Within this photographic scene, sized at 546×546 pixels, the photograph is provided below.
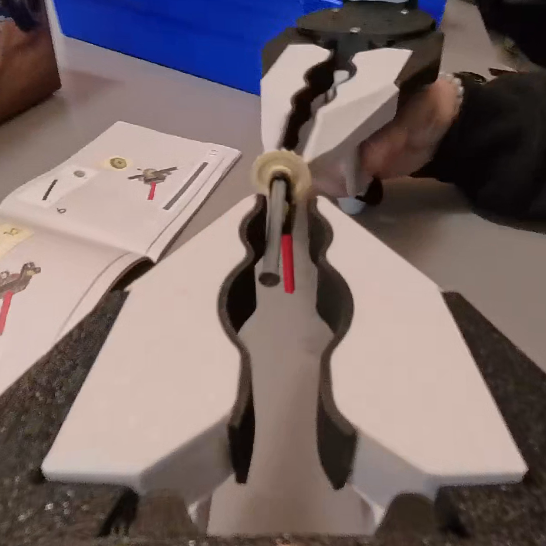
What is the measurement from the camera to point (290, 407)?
8.49 inches

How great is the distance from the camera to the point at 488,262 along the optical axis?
12.02 inches

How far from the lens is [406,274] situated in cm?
10.1

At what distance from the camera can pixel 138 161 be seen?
342 millimetres

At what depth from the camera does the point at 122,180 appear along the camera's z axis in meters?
0.32

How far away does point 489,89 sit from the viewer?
311 mm

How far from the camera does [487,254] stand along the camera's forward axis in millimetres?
311

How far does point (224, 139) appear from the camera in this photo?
1.254ft

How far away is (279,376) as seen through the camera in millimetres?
227
